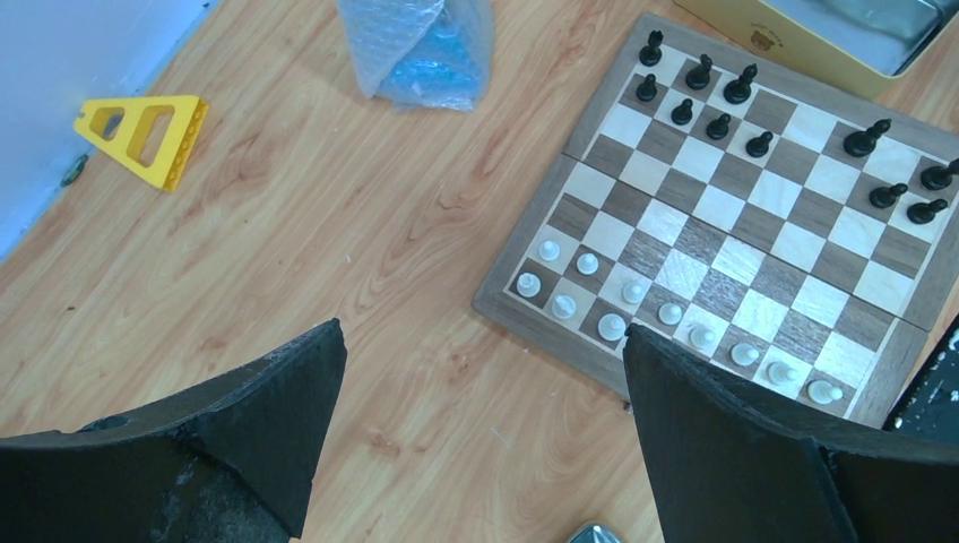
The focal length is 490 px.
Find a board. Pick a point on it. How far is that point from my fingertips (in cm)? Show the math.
Where the fingertips would meet: at (483, 333), depth ≈ 14.9 cm
Board: at (741, 258), depth ≈ 35.9 cm
Forward = object depth - fingertip depth = 35.9 - 14.9 = 21.0 cm
Right of the fingertips ≈ 18.8 cm
Down from the fingertips ≈ -3.1 cm
Distance = sqrt(forward^2 + right^2 + down^2) = sqrt(21.0^2 + 18.8^2 + (-3.1)^2) = 28.4 cm
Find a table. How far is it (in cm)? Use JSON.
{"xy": [283, 249], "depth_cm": 44.2}
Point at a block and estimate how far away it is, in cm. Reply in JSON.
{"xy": [145, 134], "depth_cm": 48.0}
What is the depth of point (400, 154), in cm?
44.2
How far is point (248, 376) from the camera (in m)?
0.10
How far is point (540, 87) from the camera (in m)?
0.43
